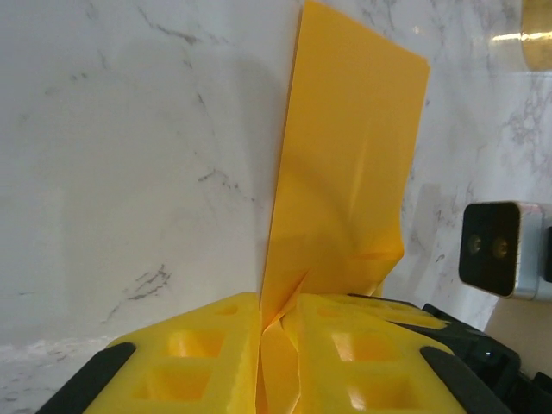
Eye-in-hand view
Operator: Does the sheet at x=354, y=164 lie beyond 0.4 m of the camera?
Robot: no
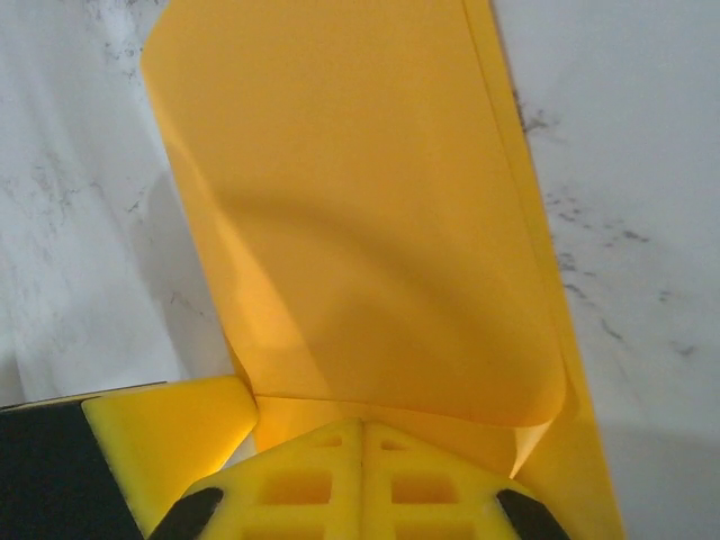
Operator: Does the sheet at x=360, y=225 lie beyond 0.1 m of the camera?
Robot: no
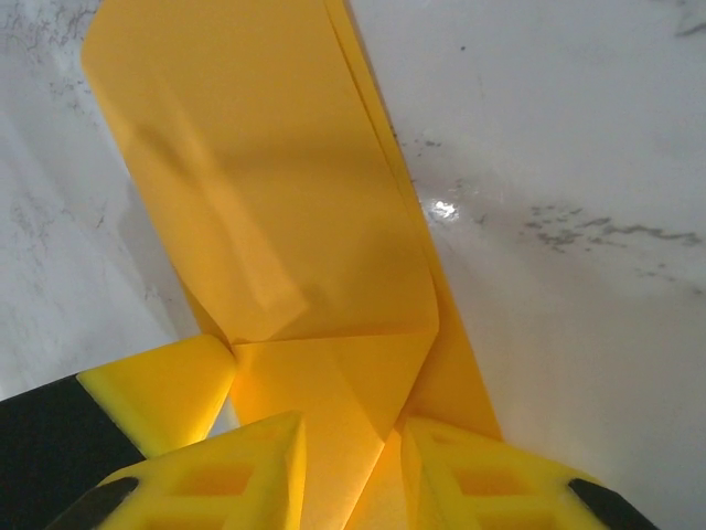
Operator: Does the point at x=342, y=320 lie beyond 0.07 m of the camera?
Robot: yes
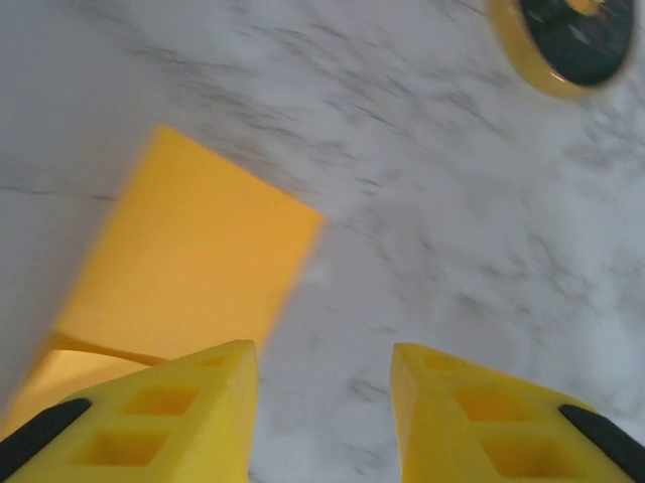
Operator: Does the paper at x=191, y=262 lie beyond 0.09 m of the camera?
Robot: yes
